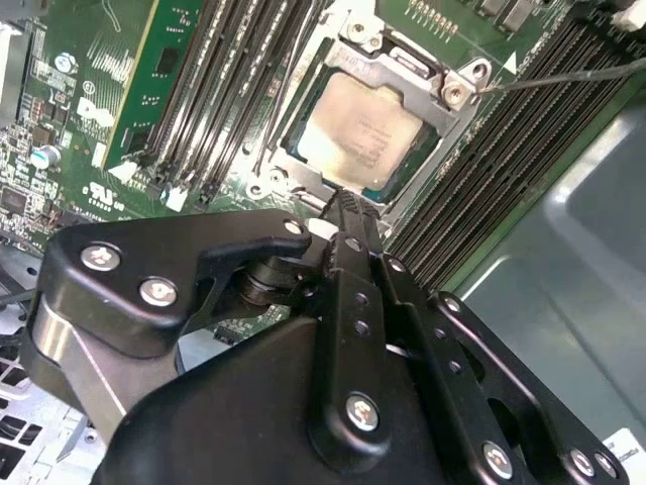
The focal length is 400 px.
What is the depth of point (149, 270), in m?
0.072
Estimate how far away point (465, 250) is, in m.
0.202
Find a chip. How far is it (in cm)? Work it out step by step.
Position in the image: (359, 133)
Edges: (334, 182), (383, 88)
Apparent size = √((383 − 334)² + (182 − 88)²) = 106 px
Physical size ≈ 4.4 cm
Depth = focal length × physical size / apparent size = 400 × 4.4 / 106 = 16.6 cm
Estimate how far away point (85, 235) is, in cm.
7.2
